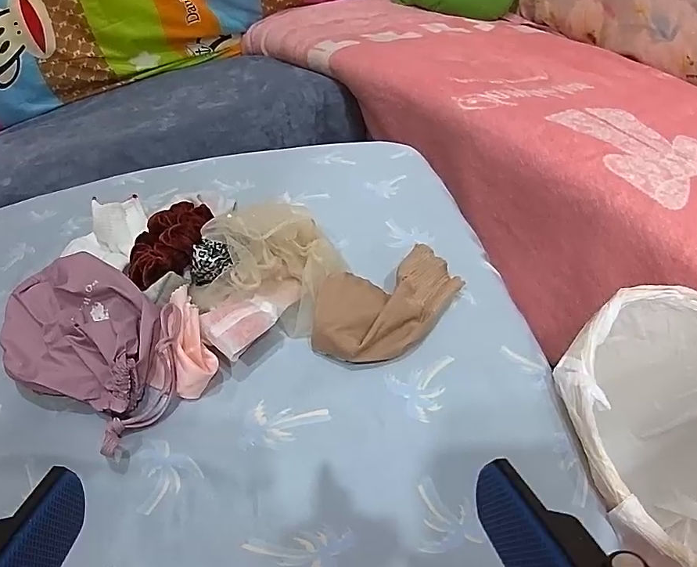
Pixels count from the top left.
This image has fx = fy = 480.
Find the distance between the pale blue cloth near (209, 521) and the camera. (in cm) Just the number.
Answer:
23.4
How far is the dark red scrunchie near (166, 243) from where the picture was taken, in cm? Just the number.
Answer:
34.6
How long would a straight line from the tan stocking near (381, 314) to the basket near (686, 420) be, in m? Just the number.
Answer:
0.351
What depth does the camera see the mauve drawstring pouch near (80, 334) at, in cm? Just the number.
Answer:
30.1
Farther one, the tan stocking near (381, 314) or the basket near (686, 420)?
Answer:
basket
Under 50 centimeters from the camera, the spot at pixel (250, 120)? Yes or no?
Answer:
No.
